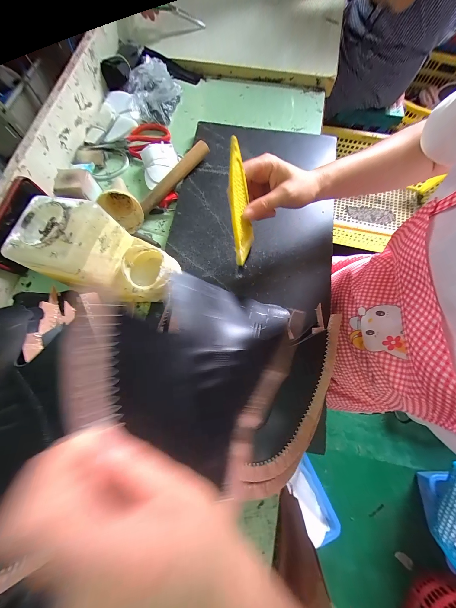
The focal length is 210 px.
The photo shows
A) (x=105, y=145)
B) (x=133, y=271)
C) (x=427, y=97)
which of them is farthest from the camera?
(x=427, y=97)

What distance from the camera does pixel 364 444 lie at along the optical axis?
0.936 metres

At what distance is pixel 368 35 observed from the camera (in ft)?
2.261

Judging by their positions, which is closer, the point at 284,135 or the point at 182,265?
the point at 182,265

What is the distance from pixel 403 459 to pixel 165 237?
51.76 inches

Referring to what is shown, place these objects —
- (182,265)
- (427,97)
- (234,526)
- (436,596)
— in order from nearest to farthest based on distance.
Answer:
(234,526), (182,265), (436,596), (427,97)

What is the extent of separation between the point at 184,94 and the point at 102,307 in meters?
0.531

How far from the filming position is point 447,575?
2.524 feet

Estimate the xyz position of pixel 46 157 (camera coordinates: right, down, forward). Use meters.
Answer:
(-0.345, -0.279, 0.393)

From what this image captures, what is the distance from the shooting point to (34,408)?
19.8 centimetres

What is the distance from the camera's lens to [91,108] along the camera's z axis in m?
0.449

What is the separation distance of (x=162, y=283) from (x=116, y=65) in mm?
527

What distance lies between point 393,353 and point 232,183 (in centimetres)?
28.7

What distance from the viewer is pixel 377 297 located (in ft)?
1.021

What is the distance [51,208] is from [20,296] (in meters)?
0.183

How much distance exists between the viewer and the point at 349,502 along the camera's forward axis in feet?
2.885

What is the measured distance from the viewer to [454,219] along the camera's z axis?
0.187 metres

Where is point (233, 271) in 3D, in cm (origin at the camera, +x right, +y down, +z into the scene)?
(0.9, -5.6, 36.2)

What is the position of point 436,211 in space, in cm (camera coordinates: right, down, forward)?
(21.0, -9.3, 20.8)

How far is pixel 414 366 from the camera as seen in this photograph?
8.34 inches

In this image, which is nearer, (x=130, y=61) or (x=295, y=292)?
(x=295, y=292)

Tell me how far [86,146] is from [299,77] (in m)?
0.539

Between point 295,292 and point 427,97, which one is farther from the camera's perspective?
point 427,97
